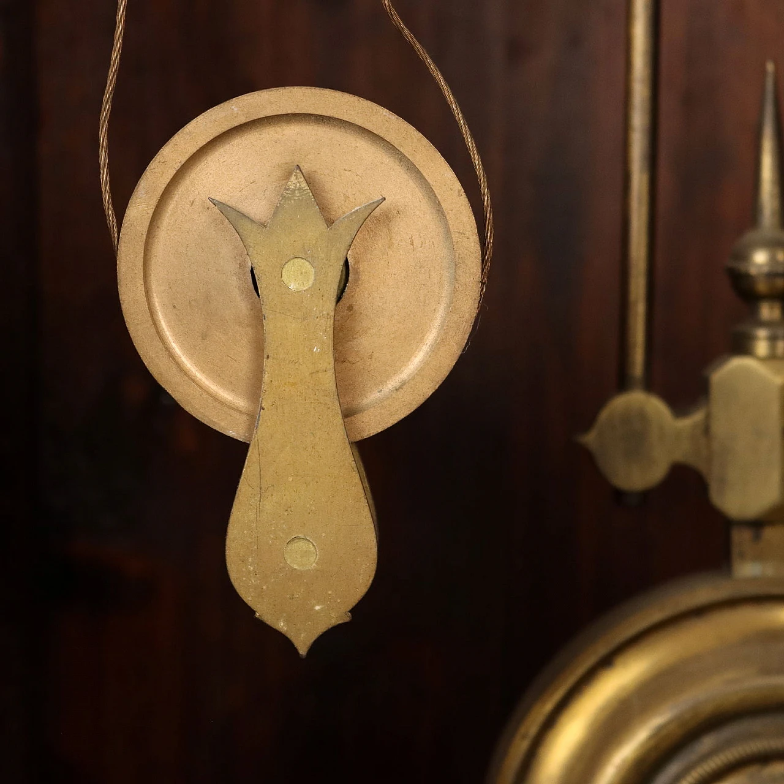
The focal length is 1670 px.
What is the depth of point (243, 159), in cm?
25.0
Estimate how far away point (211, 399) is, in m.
0.253
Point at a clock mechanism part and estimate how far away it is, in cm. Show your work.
Position in the image: (299, 315)
Opposite edges: (294, 89), (304, 654)
Span in pixels = √((304 - 294)² + (654 - 89)²) = 565 px
Physical span ≈ 8.5 cm
Depth = focal length · physical span / span in pixels = 1670 · 8.5 / 565 = 25.1 cm
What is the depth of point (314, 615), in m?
0.253
